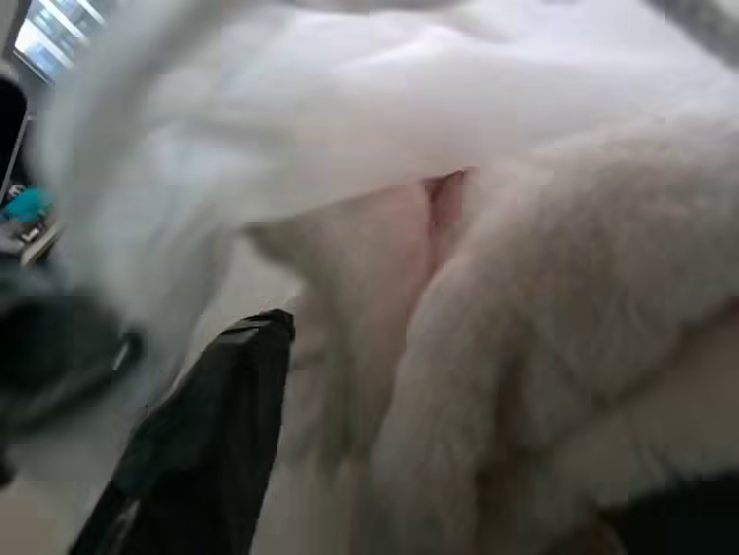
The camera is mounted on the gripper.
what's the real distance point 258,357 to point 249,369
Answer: I'd say 4 mm.
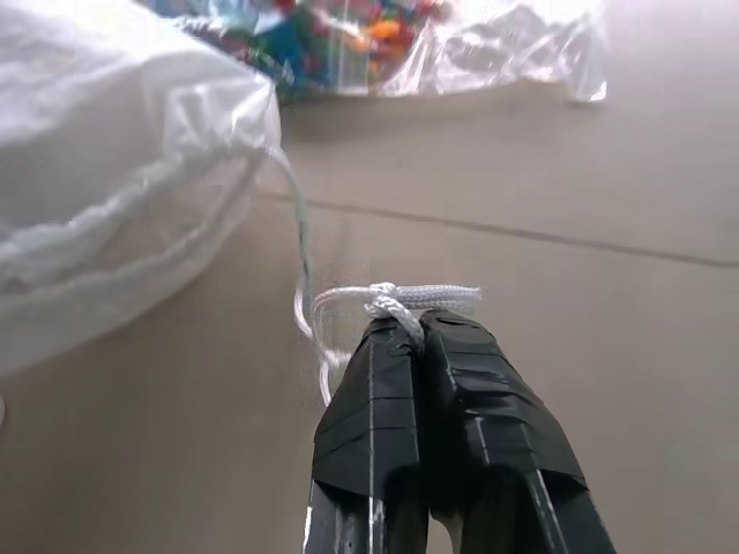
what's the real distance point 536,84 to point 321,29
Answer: I'd say 122 mm.
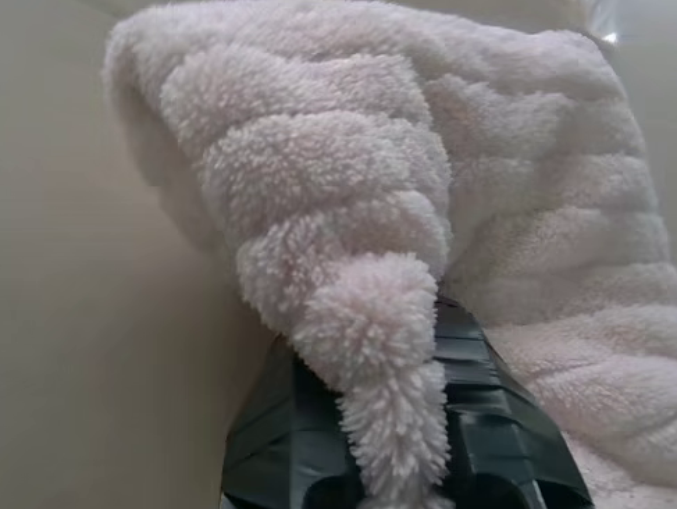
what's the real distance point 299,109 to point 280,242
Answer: I'd say 18 mm.
